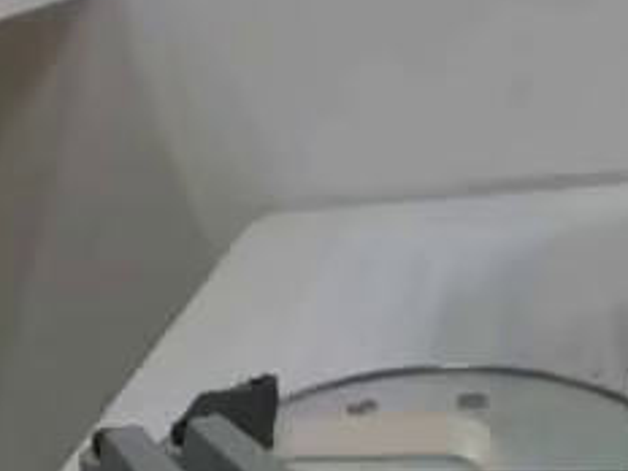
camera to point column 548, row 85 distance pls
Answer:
67.8 cm
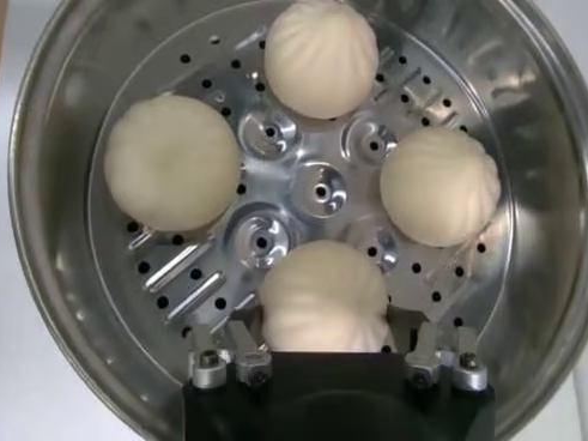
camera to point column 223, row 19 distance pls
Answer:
27.1 cm
